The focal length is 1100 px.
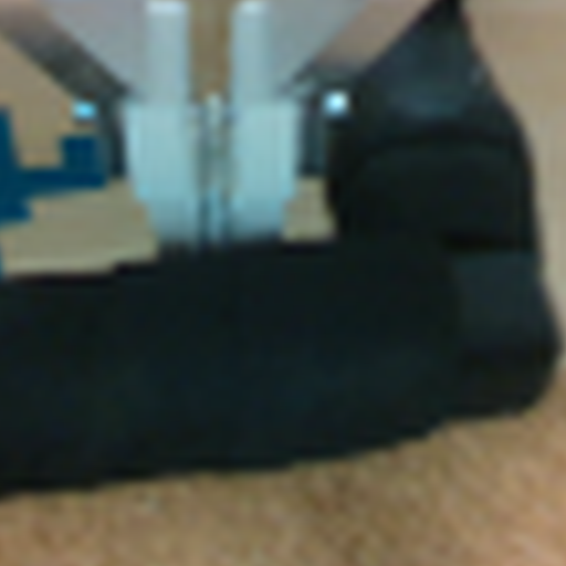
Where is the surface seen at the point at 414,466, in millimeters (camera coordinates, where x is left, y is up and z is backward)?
(-37, -52, -311)

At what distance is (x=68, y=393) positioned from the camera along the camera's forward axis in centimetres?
13.5

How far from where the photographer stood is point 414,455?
0.313 meters

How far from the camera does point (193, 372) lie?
138mm

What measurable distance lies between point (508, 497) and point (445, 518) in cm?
1.9

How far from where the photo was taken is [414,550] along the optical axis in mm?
299

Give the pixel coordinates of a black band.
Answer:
(225,340)

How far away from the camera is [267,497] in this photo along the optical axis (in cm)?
30.4

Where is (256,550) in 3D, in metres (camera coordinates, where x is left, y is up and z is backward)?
(0.007, -0.072, -0.296)

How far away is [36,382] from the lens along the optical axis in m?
0.135

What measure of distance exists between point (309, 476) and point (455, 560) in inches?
1.78

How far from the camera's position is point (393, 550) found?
0.299 m

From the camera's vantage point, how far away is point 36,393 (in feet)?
0.441

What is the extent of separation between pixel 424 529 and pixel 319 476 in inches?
1.25
